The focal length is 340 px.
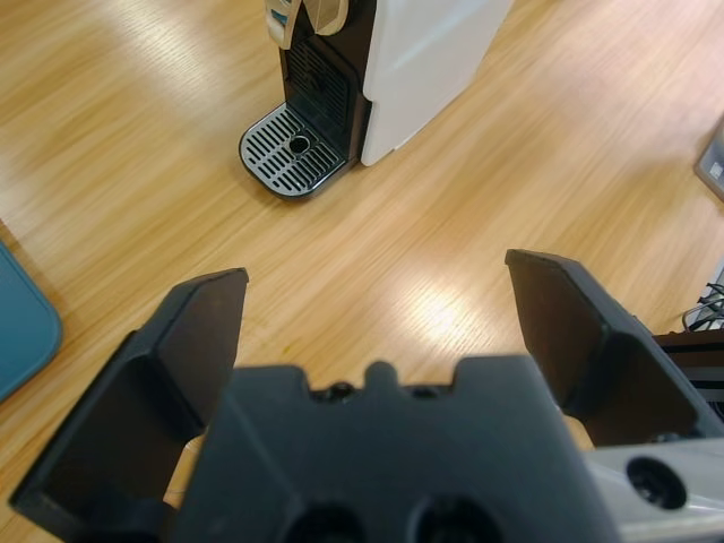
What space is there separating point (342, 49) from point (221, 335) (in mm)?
209

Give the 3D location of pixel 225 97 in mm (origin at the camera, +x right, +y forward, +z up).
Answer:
(-146, 340, 199)

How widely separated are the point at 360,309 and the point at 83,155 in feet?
0.96

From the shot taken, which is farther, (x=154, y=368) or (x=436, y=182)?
(x=436, y=182)

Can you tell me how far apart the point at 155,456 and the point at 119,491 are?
0.038 feet

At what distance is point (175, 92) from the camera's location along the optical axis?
33.2 cm

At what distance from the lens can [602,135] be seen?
1.369 feet

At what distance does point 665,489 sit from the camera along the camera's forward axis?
4.6cm

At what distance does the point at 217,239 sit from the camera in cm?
31.0

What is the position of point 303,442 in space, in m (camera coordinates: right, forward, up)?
(-0.009, 0.047, -0.021)

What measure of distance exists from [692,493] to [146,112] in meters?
0.43

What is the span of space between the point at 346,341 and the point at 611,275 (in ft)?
1.01

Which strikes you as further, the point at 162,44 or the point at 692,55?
the point at 692,55

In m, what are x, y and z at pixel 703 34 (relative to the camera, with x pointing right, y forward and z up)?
(0.543, 0.508, 0.422)

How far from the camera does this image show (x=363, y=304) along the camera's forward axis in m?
0.32

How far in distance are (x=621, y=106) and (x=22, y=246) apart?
678mm

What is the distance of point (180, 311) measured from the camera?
3.30 inches

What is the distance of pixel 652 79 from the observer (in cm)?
45.6

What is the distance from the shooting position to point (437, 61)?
27.2cm

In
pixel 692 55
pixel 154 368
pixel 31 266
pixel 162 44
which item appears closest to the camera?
pixel 154 368

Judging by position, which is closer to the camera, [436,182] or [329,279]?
[329,279]

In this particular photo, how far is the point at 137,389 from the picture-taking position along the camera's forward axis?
2.86 inches

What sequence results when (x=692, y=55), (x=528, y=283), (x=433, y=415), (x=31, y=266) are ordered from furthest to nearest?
(x=692, y=55)
(x=31, y=266)
(x=528, y=283)
(x=433, y=415)
